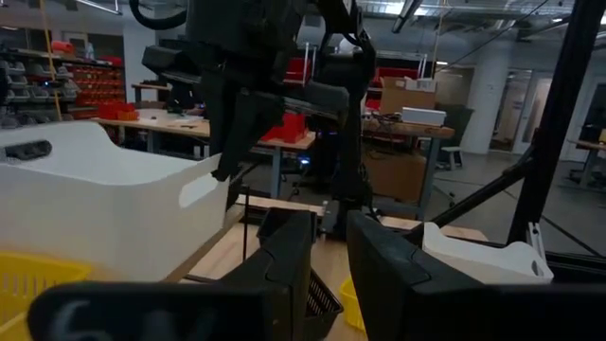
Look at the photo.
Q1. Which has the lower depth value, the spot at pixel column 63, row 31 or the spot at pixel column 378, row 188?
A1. the spot at pixel column 378, row 188

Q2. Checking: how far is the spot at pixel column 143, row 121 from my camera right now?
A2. 2.66 m

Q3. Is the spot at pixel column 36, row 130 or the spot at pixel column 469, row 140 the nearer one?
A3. the spot at pixel column 36, row 130

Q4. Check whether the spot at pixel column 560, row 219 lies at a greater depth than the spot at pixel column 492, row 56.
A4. no

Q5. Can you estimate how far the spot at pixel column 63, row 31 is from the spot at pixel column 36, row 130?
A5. 5.64 m

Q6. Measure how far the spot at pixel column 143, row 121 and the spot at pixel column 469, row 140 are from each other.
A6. 4.95 m

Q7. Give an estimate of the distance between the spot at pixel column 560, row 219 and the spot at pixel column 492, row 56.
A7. 2.94 m

